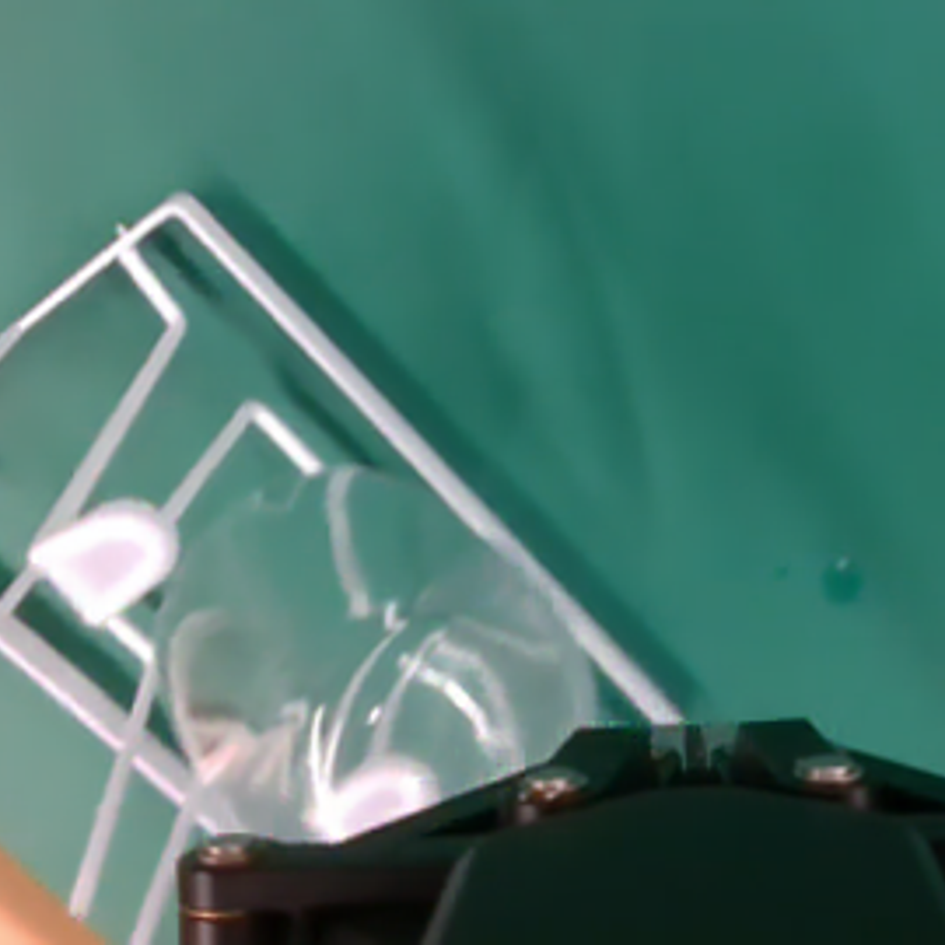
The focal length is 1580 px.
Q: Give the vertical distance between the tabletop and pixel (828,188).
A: 0 millimetres.
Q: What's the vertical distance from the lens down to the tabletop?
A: 447 millimetres.
